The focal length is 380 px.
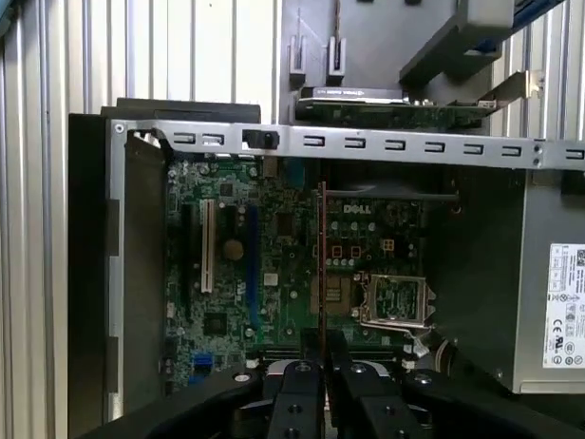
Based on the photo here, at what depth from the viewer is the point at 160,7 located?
359 millimetres

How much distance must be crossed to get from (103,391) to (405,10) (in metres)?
0.397

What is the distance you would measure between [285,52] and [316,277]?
217mm

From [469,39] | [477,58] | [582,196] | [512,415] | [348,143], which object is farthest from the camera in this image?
[477,58]

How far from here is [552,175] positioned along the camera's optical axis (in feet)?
0.728

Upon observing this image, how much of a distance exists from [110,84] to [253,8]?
15.5 cm

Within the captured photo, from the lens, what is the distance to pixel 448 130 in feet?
1.137

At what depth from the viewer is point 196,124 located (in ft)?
0.650

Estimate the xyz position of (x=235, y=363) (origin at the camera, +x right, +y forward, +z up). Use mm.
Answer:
(-56, 366, -141)

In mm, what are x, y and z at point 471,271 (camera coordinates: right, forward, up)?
(137, 284, -40)

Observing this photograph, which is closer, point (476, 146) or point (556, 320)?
point (476, 146)

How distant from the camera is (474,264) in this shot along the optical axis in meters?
0.279

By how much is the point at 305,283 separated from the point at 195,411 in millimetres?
278

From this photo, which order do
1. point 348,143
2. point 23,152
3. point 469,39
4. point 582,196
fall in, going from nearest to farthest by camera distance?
point 348,143, point 582,196, point 469,39, point 23,152

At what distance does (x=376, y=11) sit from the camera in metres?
0.359

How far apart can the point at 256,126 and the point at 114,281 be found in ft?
0.380

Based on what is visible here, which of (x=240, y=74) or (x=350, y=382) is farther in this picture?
(x=240, y=74)

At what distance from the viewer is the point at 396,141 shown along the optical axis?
0.203 m

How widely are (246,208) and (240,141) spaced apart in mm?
163

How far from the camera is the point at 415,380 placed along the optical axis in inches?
4.18

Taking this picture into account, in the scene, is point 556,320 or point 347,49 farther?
point 347,49

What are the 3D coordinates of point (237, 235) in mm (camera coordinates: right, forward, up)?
(-52, 359, -15)

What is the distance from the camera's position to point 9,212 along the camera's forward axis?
36.0 centimetres
